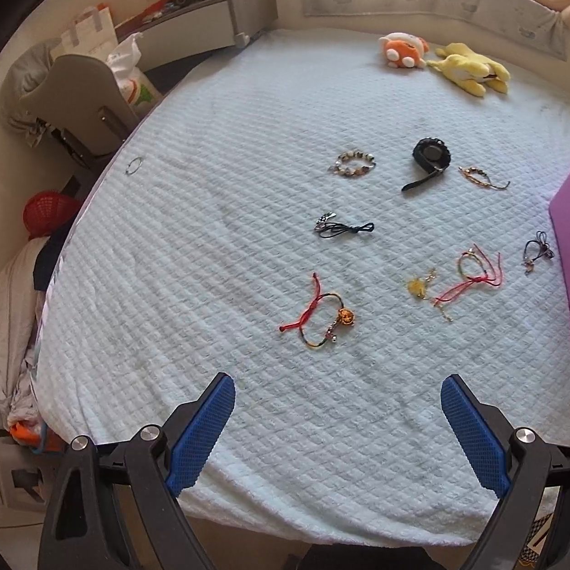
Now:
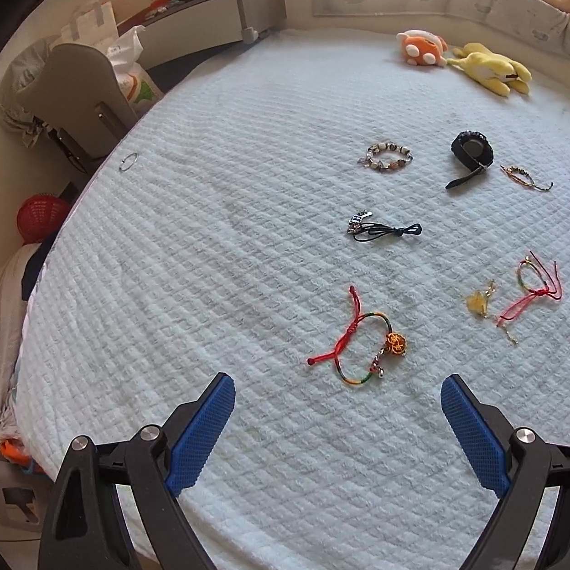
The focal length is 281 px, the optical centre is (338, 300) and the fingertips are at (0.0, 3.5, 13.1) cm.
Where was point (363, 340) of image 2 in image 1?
[321, 313]
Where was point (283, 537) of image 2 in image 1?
[259, 468]
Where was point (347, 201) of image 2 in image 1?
[317, 204]
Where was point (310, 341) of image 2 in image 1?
[282, 314]
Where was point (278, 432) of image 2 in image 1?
[257, 382]
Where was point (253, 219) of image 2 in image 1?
[241, 220]
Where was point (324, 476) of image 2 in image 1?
[290, 417]
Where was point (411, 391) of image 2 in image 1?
[357, 353]
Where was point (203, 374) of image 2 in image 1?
[203, 340]
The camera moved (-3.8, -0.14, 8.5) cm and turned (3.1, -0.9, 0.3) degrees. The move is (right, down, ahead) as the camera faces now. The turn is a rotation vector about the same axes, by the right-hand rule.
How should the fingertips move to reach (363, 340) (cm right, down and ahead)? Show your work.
In image 1: (321, 313)
Lens distortion: small
Without the rotation = (321, 313) rotated by (-3.1, 0.9, -0.3) degrees = (325, 328)
Shift in x = 325 − 363 = -38 px
Pixels from centre = 325 − 338 = -13 px
Depth = (focal length × move right − pixels from centre × move ahead) ÷ shift = (281 × (-3.8) − (-13) × 8.5) ÷ (-38) = (-1067.8 − (-110.5)) ÷ (-38) = -957.3 ÷ (-38) = 25.2 cm
Right of the camera = (x − centre x) × depth ÷ focal length = (363 − 338) × 25.2 ÷ 281 = 2.2 cm
Down from the camera = (y − centre y) × depth ÷ focal length = (340 − 300) × 25.2 ÷ 281 = 3.6 cm
From the fingertips = (right, down, depth) − fingertips = (2.2, 3.6, 25.2) − (0.0, 3.5, 13.1) = (2.2, 0.1, 12.1) cm
Between the fingers? no
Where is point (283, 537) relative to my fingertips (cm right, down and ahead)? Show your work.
In image 1: (259, 468)
Lens distortion: too large to triangulate
Depth by eye ≈ 18.1 cm
Right of the camera ≈ -5.0 cm
Down from the camera ≈ 21.4 cm
From the fingertips = (right, down, depth) − fingertips = (-5.0, 21.4, 18.1) − (0.0, 3.5, 13.1) = (-5.0, 17.9, 5.0) cm
Between the fingers? no
